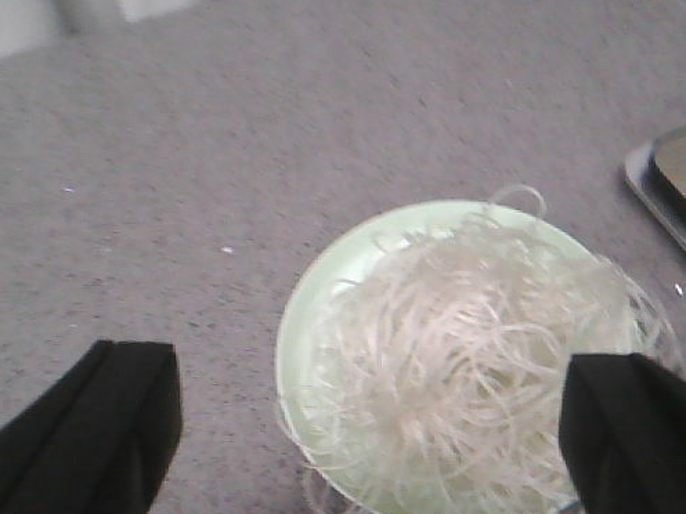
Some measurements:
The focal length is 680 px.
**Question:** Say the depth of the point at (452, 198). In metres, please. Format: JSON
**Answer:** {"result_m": 0.424}

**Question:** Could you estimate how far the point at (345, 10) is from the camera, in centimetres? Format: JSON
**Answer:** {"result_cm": 54.5}

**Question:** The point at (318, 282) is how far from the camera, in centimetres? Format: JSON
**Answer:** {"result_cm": 38.3}

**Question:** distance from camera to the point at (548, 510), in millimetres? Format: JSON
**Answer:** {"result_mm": 298}

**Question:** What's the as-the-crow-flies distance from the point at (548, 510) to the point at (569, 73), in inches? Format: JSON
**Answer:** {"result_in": 12.1}

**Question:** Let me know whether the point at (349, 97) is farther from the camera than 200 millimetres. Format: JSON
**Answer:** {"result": true}

